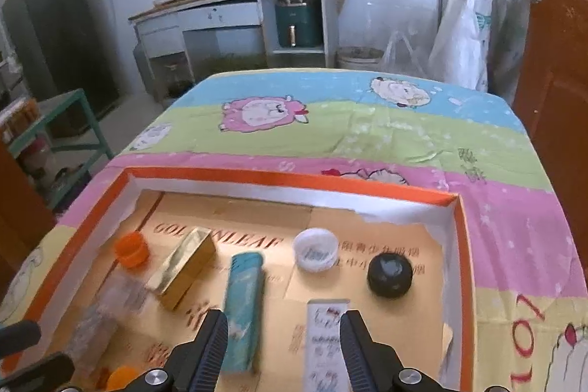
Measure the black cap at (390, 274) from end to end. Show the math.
Actual size ≈ 2.9 cm
Edges: (390, 252), (390, 298)
Size in pixels = 298 − 252 = 46 px
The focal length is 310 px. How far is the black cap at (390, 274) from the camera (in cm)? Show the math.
Depth = focal length × actual size / size in pixels = 310 × 2.9 / 46 = 19.5 cm
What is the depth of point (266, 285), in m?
0.202
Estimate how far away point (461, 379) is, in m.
0.130
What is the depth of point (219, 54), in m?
1.754
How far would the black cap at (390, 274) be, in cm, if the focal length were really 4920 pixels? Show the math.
Depth = focal length × actual size / size in pixels = 4920 × 2.9 / 46 = 310.2 cm
